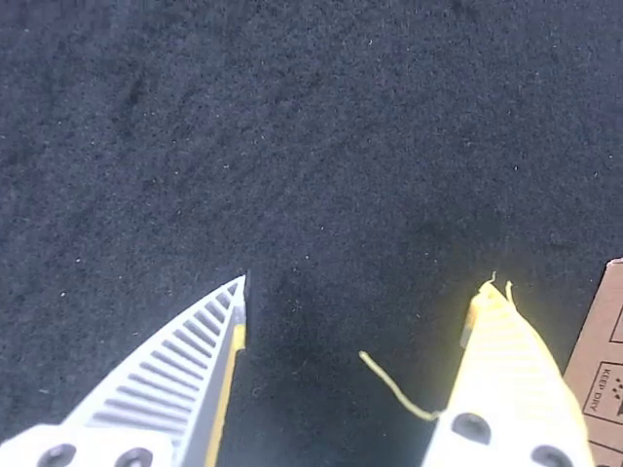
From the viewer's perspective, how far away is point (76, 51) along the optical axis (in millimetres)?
161

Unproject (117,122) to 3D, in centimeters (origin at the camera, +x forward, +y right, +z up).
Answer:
(16.0, -6.6, 3.8)

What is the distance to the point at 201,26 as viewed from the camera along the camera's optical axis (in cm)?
17.2

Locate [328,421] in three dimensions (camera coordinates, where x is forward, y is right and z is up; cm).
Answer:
(15.8, 1.0, -6.9)

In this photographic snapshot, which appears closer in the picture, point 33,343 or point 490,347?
point 490,347

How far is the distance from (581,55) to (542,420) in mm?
204

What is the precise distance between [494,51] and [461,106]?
0.034 m

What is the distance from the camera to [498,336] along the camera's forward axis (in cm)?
10.1

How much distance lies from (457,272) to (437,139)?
56mm

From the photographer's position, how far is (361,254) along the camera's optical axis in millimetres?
171

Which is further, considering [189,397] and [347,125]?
[347,125]

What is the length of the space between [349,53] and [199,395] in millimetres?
148

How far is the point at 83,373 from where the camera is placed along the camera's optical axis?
144 millimetres

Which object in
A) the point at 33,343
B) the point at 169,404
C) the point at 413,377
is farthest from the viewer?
the point at 413,377

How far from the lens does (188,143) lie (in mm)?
164

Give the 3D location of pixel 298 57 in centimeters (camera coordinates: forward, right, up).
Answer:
(17.9, -0.1, 6.9)

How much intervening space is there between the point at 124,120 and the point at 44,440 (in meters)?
0.116

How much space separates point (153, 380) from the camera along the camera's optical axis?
9.5cm

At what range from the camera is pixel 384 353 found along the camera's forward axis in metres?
0.166

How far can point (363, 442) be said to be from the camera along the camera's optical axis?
159mm

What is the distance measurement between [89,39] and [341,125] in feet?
0.324

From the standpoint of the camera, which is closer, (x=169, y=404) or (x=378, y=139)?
(x=169, y=404)

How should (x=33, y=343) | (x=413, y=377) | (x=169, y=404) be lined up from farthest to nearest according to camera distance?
(x=413, y=377), (x=33, y=343), (x=169, y=404)
